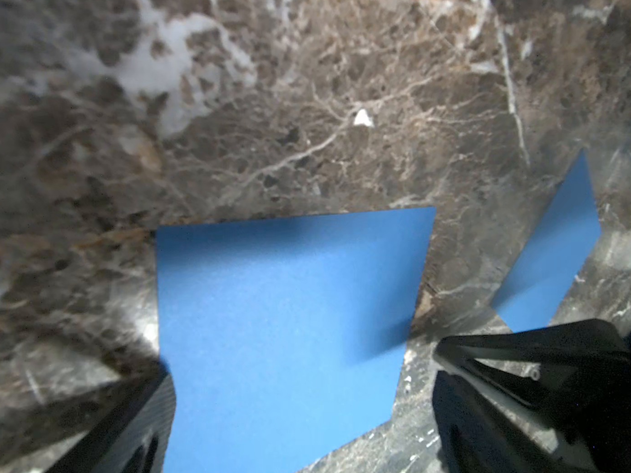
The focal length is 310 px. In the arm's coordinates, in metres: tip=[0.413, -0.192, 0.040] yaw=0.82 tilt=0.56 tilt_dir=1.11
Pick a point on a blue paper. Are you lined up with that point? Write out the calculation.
Blue paper: pixel (287, 299)
Spot straight below the gripper: (271, 344)
Gap right in the picture ≈ 0.007 m
Gap up in the picture ≈ 0.016 m
Picture right, in the arm's axes = (cos(yaw), sin(yaw)) = (cos(0.82), sin(0.82)) = (0.682, 0.731)
Picture up, in the arm's axes = (-sin(yaw), cos(yaw)) = (-0.731, 0.682)
Move = gap right × picture right + gap up × picture up = 0.007 × (0.682, 0.731) + 0.016 × (-0.731, 0.682) = (-0.007, 0.016) m
Goal = tip + move = (0.413, -0.192) + (-0.007, 0.016) = (0.406, -0.176) m
Distance to move = √((-0.007)² + 0.016²) = 0.017 m
Lined up (within 0.02 m)? 0.017 < 0.02, so yes
